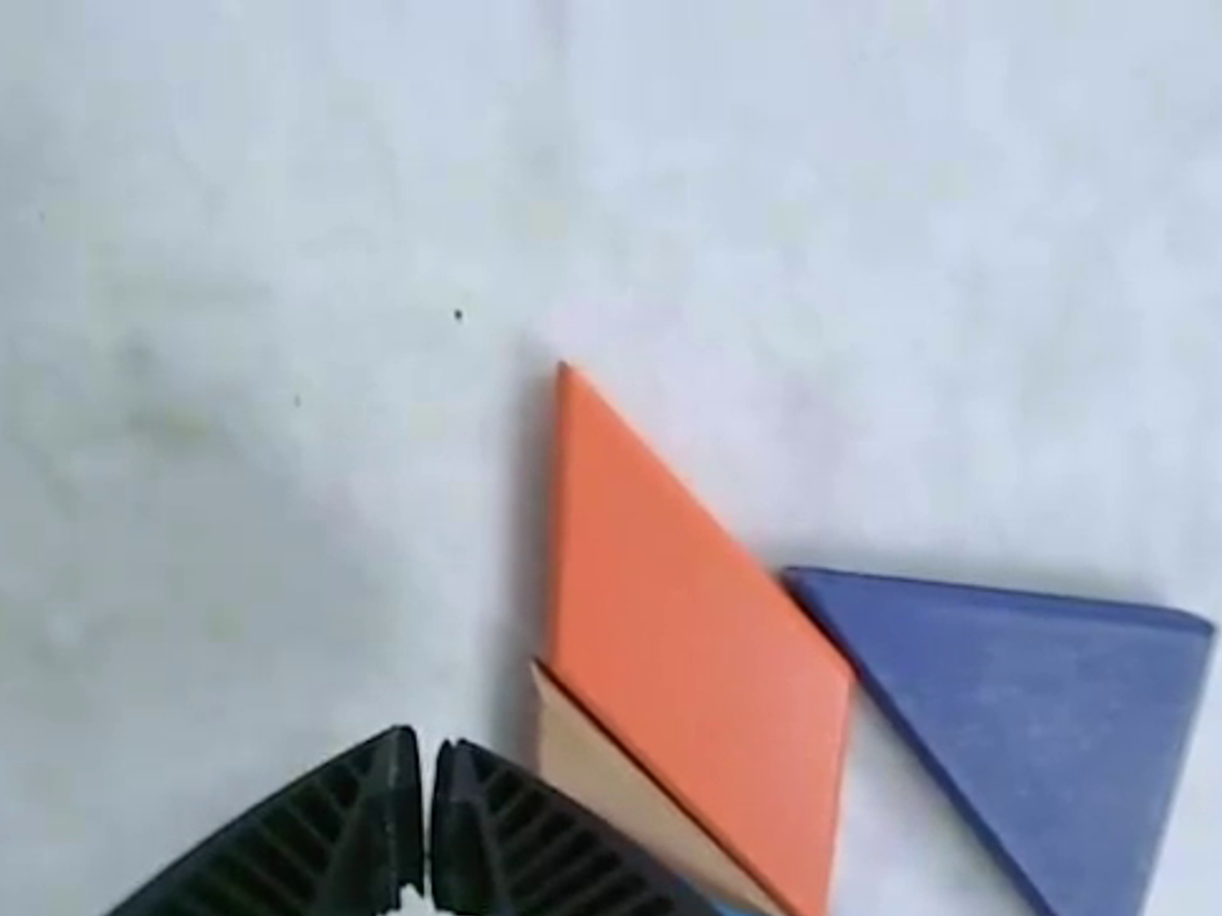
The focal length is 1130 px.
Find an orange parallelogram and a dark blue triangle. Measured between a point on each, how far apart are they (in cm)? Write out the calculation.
Orange parallelogram: at (686, 631), depth ≈ 12.8 cm
Dark blue triangle: at (1040, 713), depth ≈ 12.8 cm
Gap across the image ≈ 4.1 cm
Depth gap = 12.8 - 12.8 = 0.0 cm
Distance = √(gap across the image² + depth gap²) = √(4.1² + 0.0²) = 4.1 cm
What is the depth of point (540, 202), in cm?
12.3
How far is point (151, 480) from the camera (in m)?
0.13
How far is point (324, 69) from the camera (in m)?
0.12
